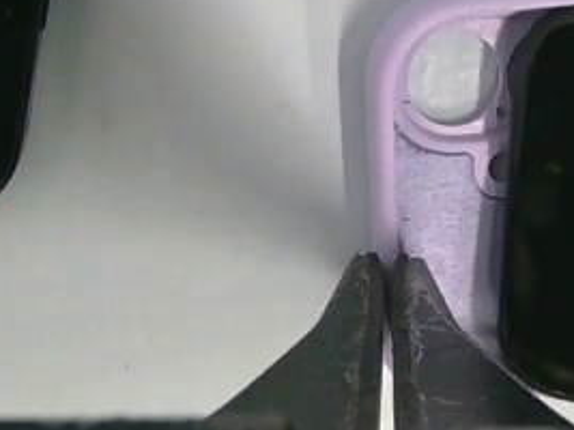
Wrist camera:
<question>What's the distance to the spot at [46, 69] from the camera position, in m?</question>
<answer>Estimated at 0.133 metres.</answer>
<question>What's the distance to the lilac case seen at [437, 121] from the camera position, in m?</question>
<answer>Estimated at 0.141 metres.</answer>
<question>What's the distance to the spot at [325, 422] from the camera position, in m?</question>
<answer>Estimated at 0.080 metres.</answer>
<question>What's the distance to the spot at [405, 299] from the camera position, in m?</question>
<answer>Estimated at 0.121 metres.</answer>
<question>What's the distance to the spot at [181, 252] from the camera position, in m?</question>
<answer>Estimated at 0.147 metres.</answer>
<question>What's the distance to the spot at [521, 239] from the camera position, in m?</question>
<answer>Estimated at 0.140 metres.</answer>
